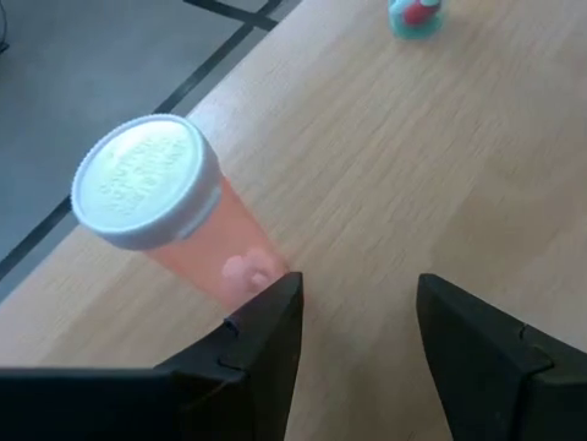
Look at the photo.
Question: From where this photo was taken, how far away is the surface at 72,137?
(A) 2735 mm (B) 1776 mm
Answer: B

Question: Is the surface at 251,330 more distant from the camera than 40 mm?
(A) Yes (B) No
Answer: A

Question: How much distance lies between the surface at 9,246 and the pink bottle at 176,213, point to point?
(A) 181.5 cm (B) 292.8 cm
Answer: A

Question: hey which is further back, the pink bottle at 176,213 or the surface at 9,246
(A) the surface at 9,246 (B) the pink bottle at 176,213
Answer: A

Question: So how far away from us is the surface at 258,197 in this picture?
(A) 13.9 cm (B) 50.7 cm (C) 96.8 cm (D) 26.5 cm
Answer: A

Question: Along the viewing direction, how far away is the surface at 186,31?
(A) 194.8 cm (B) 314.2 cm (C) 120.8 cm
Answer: A

